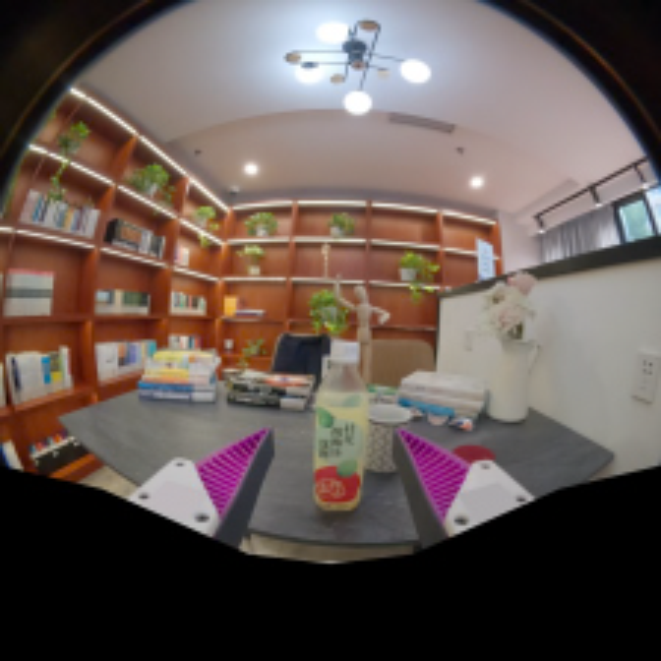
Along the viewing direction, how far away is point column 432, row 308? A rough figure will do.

2.7 m.

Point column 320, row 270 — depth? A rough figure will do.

2.8 m.

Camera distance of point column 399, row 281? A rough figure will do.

2.5 m.

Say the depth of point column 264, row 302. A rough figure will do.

2.9 m.

